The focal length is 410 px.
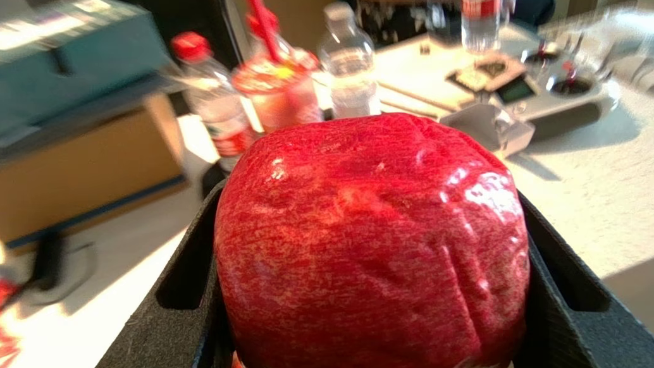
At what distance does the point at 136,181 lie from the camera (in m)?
0.609

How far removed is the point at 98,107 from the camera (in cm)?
54.6

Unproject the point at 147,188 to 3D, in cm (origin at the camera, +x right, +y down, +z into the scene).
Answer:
(-27.4, 0.7, 62.3)

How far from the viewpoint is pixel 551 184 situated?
0.490 meters

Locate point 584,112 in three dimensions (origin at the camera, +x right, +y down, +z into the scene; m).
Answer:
(0.335, -0.093, 0.525)

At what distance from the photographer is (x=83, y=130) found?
0.541 m

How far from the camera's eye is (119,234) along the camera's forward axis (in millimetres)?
596

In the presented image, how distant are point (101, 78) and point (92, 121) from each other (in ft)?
0.205

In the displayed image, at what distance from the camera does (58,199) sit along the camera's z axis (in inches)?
22.63

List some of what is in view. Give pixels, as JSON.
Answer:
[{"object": "white table", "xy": [653, 181]}, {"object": "large shiny red apple-like fruit", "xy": [368, 255]}]

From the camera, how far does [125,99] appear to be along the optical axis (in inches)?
21.68

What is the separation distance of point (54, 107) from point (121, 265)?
8.86 inches

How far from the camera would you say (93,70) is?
0.544m

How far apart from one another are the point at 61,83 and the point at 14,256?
0.266 metres

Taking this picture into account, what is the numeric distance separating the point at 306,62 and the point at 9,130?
0.394 meters
